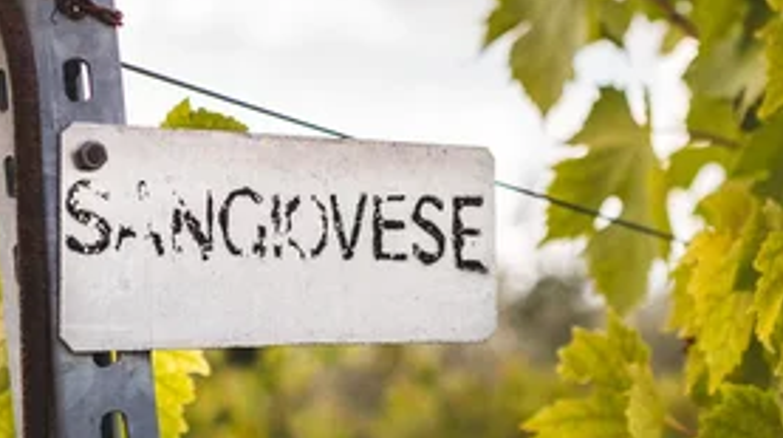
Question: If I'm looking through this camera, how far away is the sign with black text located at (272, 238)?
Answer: 95.7 cm

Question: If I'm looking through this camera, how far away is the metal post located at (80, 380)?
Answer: 91.5 cm

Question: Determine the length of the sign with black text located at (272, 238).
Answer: 16.5 cm

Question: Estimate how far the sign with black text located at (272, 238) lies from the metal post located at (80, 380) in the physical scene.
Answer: 9.4 cm

